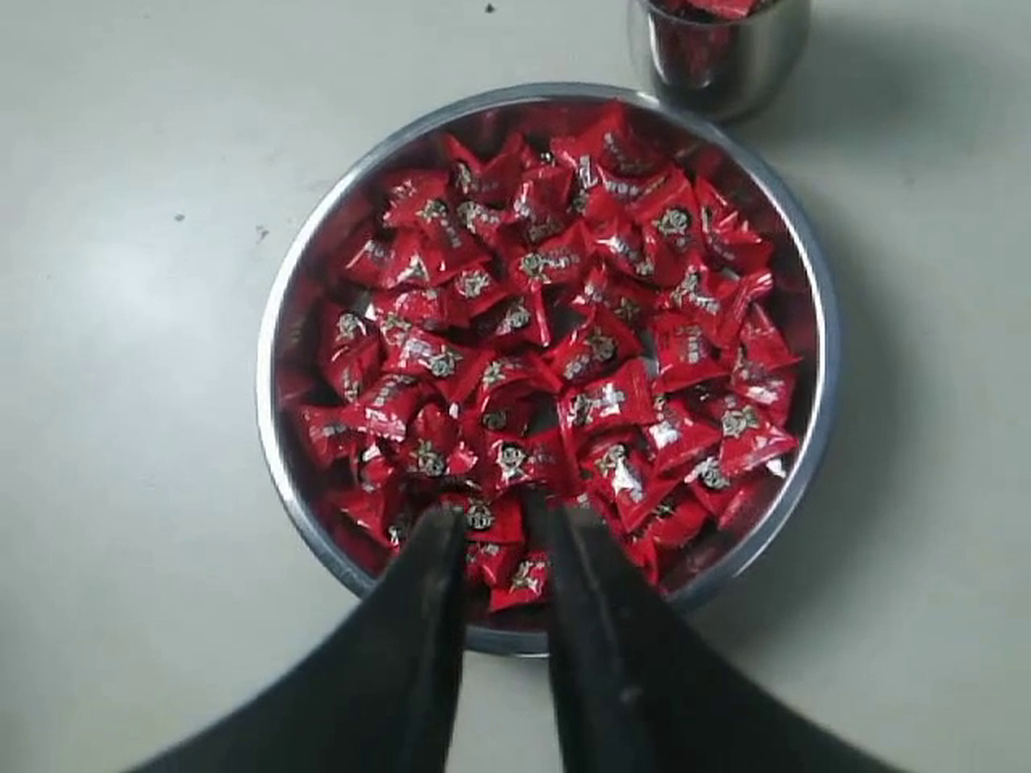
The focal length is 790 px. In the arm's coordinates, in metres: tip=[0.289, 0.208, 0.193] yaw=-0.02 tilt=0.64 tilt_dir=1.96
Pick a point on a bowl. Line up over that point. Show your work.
Bowl: at (545, 108)
Spot straight below the gripper: (646, 549)
Error right in the image ≈ -0.039 m
Error up in the image ≈ 0.187 m
Image right, in the arm's axes = (cos(yaw), sin(yaw)) = (cos(-0.02), sin(-0.02)) = (1.000, -0.020)
Image up, in the arm's axes = (-sin(yaw), cos(yaw)) = (0.020, 1.000)
Move = error right · image right + error up · image up = -0.039 · (1.000, -0.020) + 0.187 · (0.020, 1.000) = (-0.035, 0.188) m
Target = tip + move = (0.289, 0.208) + (-0.035, 0.188) = (0.254, 0.396) m
Length of the move = √((-0.035)² + 0.188²) = 0.191 m
Lined up already (within 0.02 m)? 0.191 ≥ 0.02, so no
